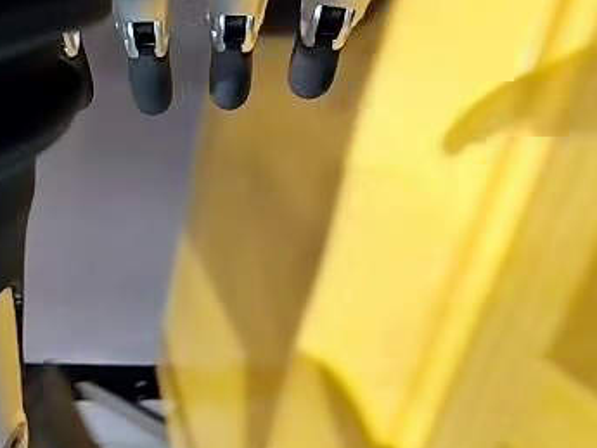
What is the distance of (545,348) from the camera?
0.166 meters

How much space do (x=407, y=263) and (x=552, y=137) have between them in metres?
0.054

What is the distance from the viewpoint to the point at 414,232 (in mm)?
169

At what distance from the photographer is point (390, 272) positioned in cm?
17.8

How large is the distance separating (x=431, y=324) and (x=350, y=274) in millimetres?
44

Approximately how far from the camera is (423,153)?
6.65 inches

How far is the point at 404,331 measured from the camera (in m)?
0.169

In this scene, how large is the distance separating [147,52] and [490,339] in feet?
0.417

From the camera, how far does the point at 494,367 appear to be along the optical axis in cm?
15.9

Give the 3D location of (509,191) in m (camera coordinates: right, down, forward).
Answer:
(0.050, -0.008, 0.141)

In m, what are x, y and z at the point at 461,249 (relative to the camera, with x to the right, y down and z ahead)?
(0.041, 0.006, 0.152)

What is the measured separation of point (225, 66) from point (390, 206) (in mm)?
70

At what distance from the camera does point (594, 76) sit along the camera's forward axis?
0.132 metres

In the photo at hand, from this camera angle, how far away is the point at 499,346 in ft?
0.513

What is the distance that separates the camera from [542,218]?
0.472 feet

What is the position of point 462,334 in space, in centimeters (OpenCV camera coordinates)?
(4.2, 2.8, 15.3)

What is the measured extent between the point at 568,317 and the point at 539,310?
0.021m
